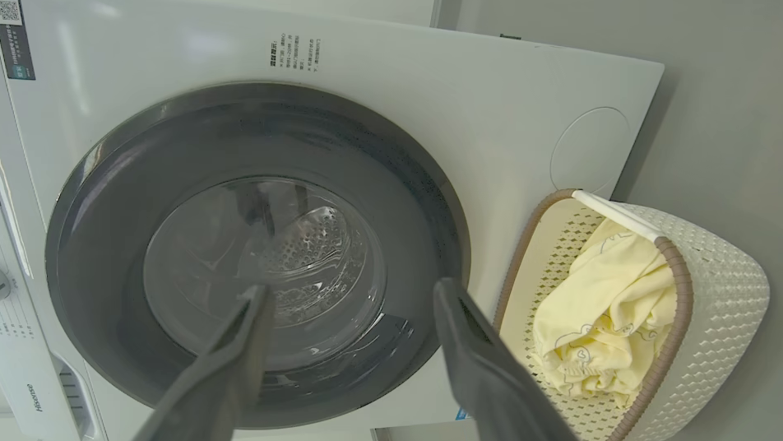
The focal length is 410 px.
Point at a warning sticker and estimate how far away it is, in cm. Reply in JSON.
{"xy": [293, 50], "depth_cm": 37.7}
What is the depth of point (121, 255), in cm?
43.1
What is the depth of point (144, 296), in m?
0.486
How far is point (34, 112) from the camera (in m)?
0.363
